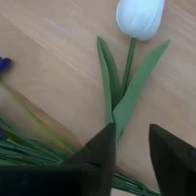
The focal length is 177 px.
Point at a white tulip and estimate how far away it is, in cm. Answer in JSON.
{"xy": [140, 18], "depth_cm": 12.5}
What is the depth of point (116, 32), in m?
0.152
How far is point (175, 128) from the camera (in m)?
0.153
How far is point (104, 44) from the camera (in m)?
0.146
